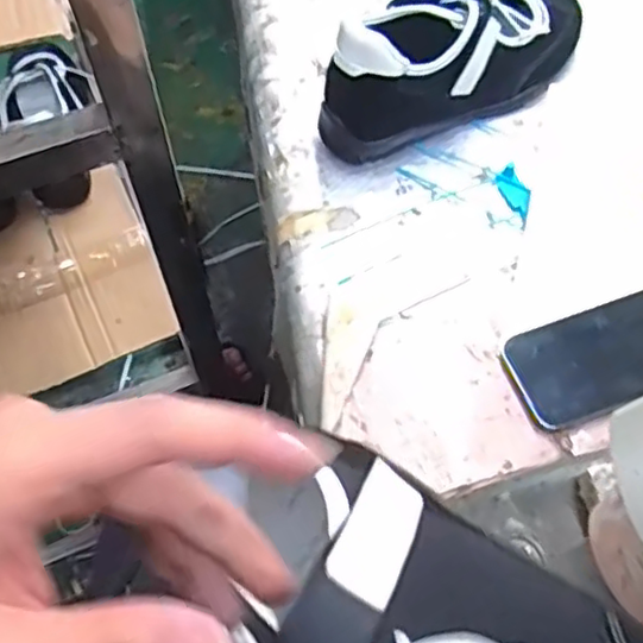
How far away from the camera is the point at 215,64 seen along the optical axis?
167.8cm

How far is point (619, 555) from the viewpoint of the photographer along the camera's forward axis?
153 millimetres

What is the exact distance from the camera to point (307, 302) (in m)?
0.559

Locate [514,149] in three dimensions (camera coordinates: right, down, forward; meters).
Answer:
(0.155, -0.139, 0.621)

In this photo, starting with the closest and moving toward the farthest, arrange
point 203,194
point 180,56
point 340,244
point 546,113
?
point 340,244, point 546,113, point 203,194, point 180,56

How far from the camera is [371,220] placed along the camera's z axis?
586mm

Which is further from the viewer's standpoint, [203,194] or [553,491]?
[203,194]

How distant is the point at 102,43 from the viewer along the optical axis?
38.8 cm

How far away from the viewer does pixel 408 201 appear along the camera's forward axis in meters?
0.594

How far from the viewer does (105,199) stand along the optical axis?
855mm

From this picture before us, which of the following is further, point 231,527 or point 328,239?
point 328,239

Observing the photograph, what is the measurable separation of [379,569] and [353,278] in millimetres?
356

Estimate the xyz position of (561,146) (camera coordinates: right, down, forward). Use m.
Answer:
(0.197, -0.144, 0.635)

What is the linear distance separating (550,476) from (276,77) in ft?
1.362

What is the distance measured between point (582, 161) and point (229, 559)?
1.712 ft

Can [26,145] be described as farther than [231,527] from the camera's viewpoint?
Yes

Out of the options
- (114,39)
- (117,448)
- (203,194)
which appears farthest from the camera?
(203,194)

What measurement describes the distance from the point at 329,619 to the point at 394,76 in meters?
0.428

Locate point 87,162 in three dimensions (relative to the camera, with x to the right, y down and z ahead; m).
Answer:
(-0.139, -0.095, 0.453)

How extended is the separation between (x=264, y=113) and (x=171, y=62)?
1.136 meters

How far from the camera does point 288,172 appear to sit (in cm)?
61.4

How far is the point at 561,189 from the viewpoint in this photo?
0.616 m

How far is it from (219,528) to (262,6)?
0.599 meters
